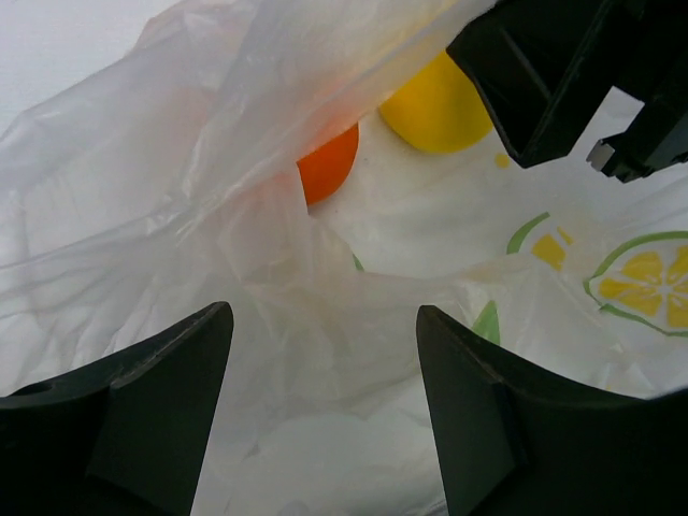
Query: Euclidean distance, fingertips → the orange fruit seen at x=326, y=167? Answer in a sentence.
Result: I estimate 12.2 cm.
